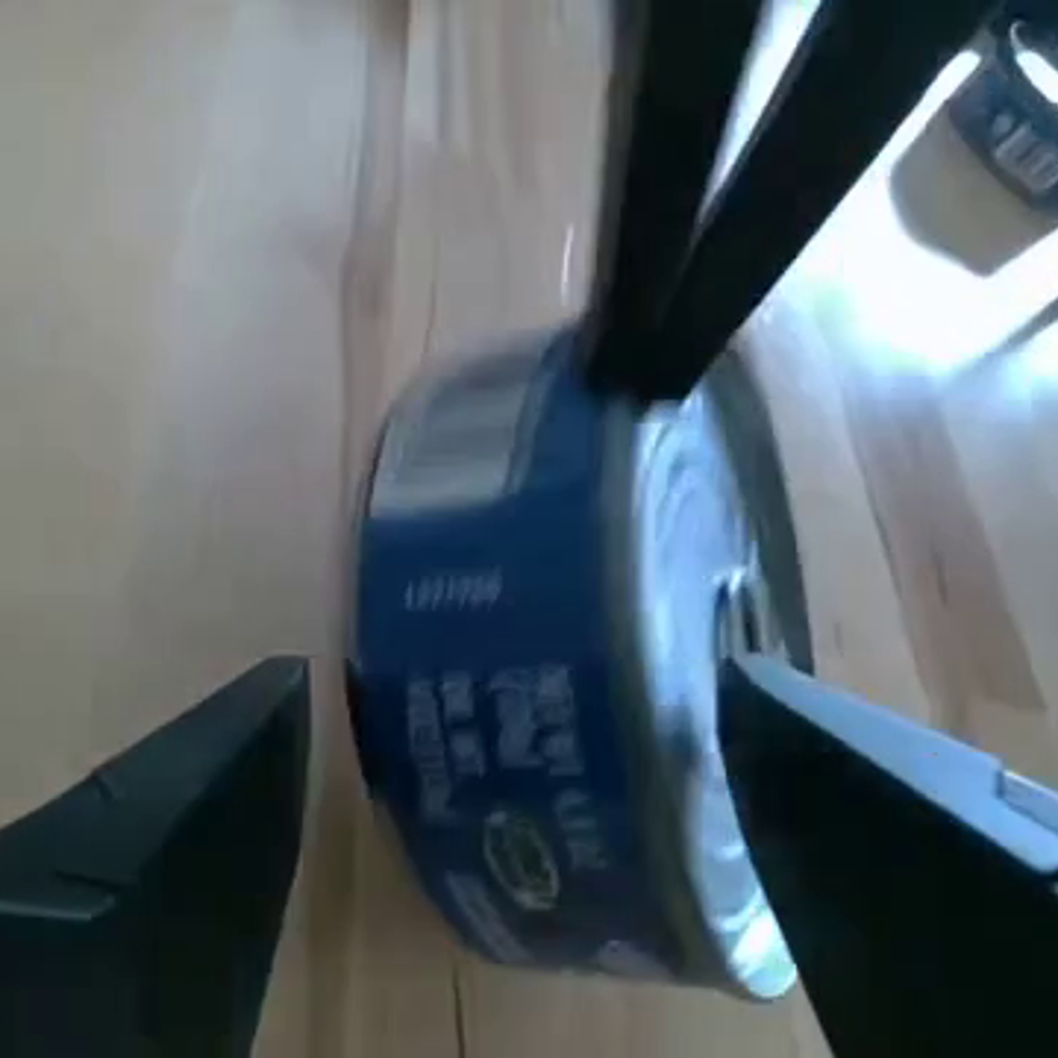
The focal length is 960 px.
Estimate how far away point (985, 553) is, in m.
0.251
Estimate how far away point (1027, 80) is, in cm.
40.3
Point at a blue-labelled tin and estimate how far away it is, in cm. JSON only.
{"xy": [553, 598], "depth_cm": 8.7}
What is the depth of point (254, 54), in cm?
21.8
